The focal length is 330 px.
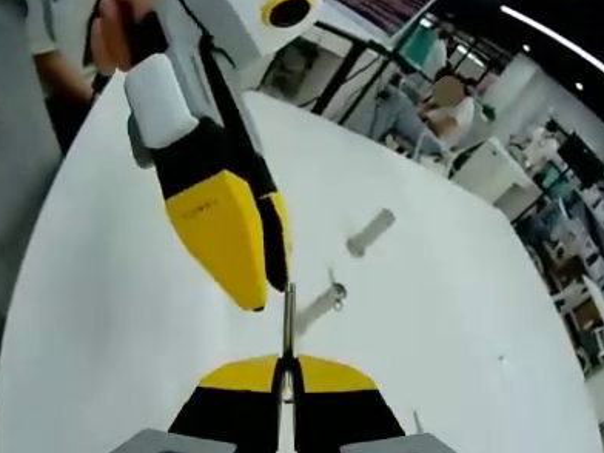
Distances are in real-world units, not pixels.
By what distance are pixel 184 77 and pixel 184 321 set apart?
6.81 inches

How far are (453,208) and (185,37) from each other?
69.7cm

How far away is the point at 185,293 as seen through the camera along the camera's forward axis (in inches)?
9.15

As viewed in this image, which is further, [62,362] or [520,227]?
[520,227]

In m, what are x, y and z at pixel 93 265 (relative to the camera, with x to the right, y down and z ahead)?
(-0.150, 0.030, 0.201)

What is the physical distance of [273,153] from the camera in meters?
0.426

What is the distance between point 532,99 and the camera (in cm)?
431.2

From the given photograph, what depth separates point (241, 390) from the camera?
85 mm

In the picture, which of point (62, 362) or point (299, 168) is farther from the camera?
point (299, 168)

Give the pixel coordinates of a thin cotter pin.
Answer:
(288, 313)

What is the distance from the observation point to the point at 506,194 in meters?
3.293

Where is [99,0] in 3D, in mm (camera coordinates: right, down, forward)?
(-106, -120, 118)

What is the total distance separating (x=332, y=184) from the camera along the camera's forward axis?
455mm

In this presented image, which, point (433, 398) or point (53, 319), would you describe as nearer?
point (53, 319)

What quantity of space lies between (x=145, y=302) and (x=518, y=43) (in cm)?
650.9

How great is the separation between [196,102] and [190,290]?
16.9 centimetres

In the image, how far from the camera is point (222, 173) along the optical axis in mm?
107

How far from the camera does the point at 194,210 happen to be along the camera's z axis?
11.1cm
